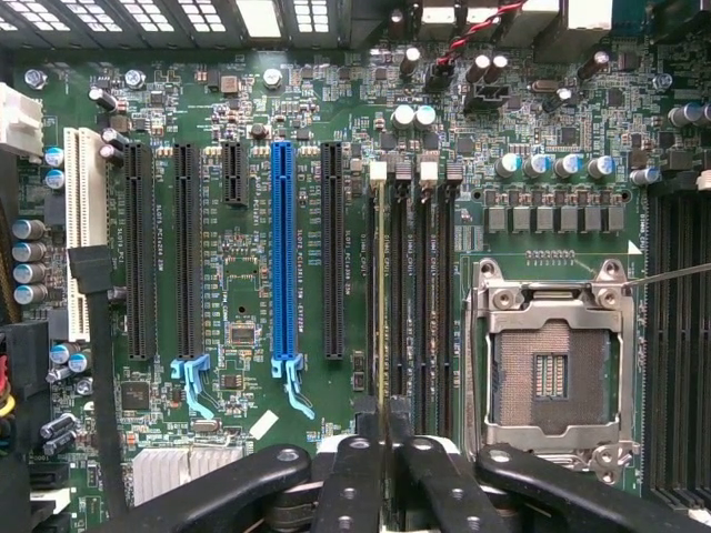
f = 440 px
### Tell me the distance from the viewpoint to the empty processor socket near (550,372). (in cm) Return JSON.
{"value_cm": 20}

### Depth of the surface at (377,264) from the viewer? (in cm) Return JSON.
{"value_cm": 19}

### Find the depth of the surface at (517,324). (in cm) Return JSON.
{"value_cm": 19}

